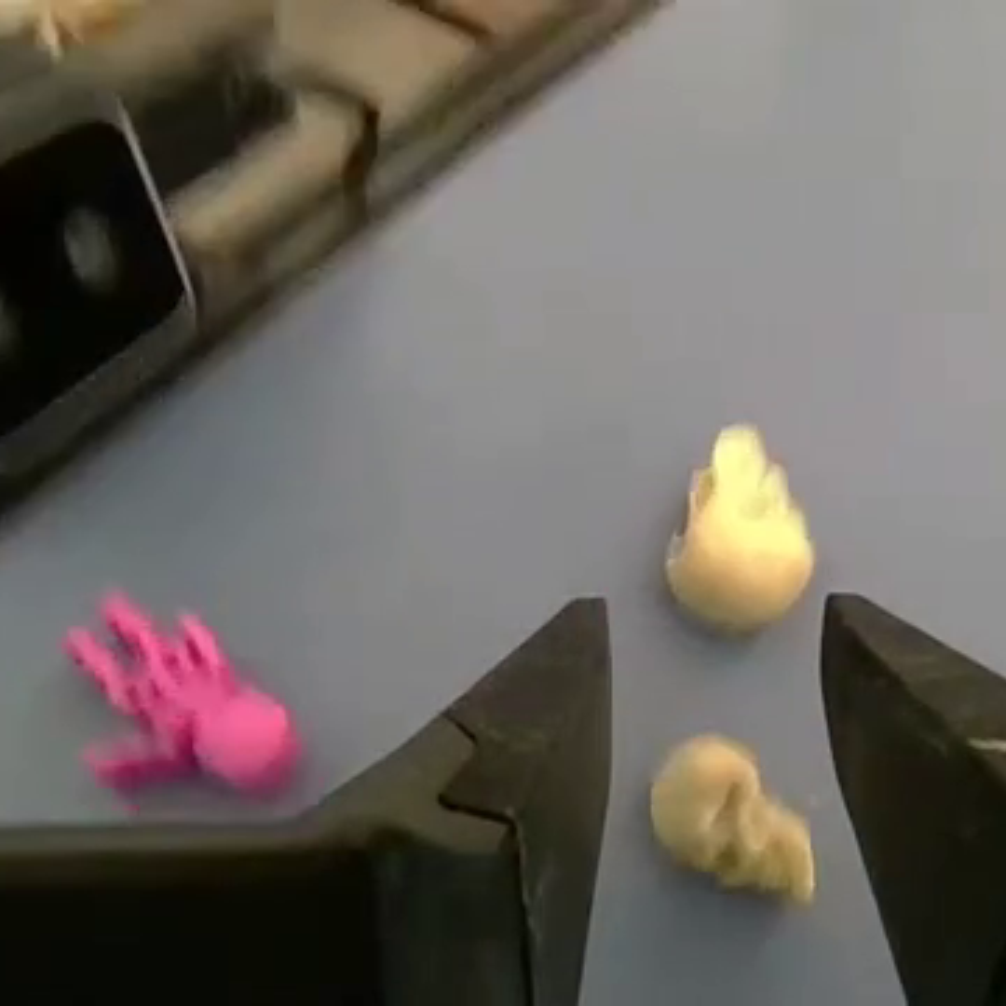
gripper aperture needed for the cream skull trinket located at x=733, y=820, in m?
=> 0.015 meters
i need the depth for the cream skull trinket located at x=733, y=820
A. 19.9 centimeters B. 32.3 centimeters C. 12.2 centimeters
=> C. 12.2 centimeters
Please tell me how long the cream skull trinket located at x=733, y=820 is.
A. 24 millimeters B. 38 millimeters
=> A. 24 millimeters
